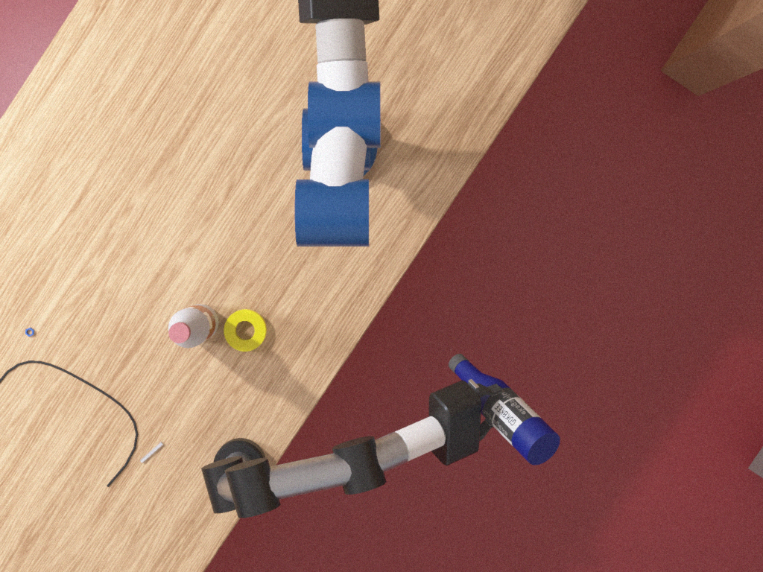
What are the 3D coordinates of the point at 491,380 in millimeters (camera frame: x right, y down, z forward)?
(169, 145, 2074)

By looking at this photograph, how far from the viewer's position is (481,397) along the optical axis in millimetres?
2062

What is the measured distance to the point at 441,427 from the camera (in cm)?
200.8

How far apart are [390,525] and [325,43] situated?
4.367ft

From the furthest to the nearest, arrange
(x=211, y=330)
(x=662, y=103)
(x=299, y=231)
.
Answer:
(x=662, y=103)
(x=211, y=330)
(x=299, y=231)

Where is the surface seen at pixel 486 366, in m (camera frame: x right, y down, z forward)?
(0.222, 0.169, 2.848)

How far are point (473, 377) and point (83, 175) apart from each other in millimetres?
710

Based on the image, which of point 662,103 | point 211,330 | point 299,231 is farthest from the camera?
point 662,103

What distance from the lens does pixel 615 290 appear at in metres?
2.841

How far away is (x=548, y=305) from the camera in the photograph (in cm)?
284.3

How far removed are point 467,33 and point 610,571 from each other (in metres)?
1.271

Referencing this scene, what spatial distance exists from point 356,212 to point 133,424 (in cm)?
63.9

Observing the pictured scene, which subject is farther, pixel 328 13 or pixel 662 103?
pixel 662 103

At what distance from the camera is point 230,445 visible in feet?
7.122

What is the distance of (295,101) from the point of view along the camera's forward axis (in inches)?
85.96

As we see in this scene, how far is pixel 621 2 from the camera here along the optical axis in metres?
2.817

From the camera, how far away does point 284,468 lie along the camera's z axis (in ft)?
6.320

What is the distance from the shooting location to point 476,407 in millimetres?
2003

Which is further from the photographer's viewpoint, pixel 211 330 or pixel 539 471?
pixel 539 471

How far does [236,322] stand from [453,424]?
41.3cm

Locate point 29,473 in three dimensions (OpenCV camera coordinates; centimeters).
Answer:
(-57.5, 30.6, 220.8)

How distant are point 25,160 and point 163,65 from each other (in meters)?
0.271

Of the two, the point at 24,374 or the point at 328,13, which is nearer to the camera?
the point at 328,13
